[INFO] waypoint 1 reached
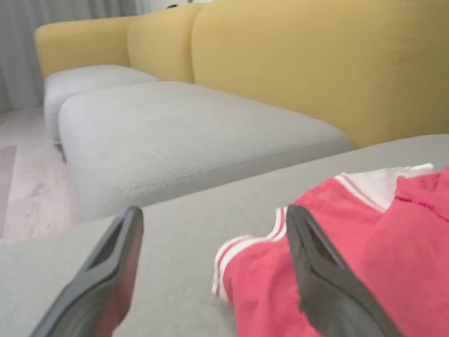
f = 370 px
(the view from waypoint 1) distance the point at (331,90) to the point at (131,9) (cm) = 305.1
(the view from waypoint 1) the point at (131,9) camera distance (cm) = 343.5
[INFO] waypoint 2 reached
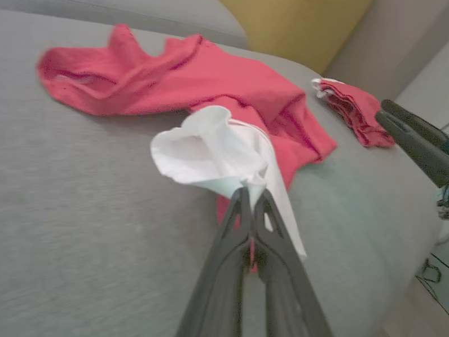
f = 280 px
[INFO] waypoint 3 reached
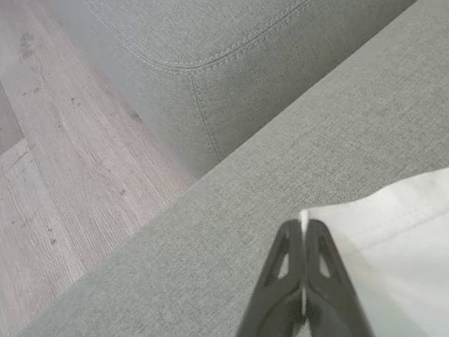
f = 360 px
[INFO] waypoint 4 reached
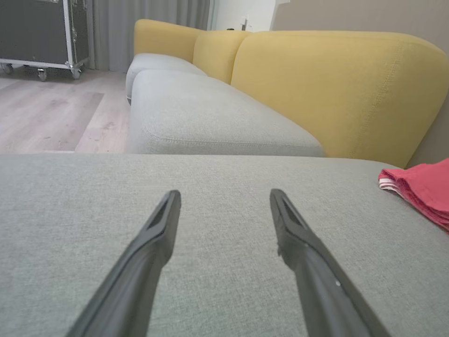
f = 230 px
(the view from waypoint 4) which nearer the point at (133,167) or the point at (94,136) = point at (133,167)
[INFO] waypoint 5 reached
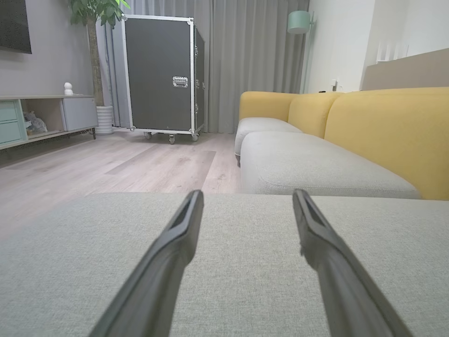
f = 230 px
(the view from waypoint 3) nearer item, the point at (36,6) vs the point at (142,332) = point at (142,332)
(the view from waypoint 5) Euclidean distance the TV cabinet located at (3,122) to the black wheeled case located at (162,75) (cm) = 139.5
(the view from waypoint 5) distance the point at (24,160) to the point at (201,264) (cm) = 231.2
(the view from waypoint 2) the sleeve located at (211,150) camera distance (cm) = 14.7
